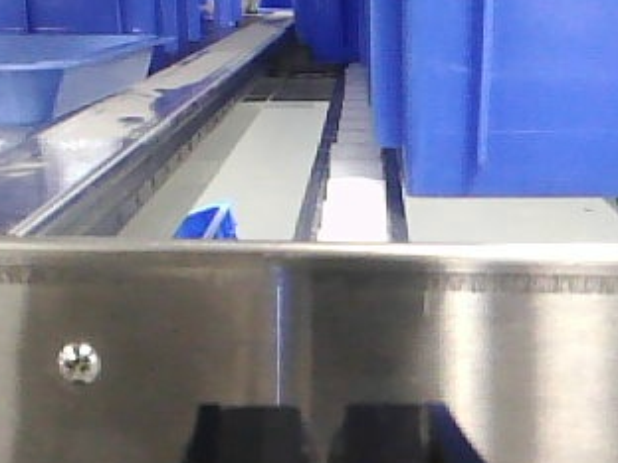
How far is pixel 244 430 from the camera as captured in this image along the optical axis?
4.09 inches

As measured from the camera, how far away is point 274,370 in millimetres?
215

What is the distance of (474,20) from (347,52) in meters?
0.493

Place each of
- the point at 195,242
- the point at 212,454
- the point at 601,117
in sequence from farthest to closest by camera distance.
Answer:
the point at 601,117 → the point at 195,242 → the point at 212,454

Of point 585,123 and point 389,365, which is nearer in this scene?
point 389,365

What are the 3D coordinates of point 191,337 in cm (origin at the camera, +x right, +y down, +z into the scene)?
(-2.6, 2.3, 21.3)

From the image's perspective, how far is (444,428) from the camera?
10.6 centimetres

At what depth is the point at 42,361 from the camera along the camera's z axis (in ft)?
0.704

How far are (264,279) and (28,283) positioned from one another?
51mm

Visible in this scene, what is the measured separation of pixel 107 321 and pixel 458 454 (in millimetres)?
126

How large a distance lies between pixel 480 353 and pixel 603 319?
0.027 m

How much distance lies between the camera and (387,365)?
8.42 inches

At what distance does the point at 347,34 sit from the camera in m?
0.805

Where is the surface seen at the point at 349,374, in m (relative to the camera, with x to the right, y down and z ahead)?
(0.009, 0.032, 0.215)

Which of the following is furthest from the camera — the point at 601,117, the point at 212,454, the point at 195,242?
the point at 601,117

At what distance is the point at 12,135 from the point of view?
1.464 feet

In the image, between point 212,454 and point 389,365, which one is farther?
point 389,365

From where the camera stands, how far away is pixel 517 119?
343 mm

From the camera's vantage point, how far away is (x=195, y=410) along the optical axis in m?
0.215

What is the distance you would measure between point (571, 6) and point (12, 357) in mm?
216

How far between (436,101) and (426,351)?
0.502ft

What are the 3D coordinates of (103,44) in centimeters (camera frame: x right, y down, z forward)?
(-13.9, -12.8, 66.1)
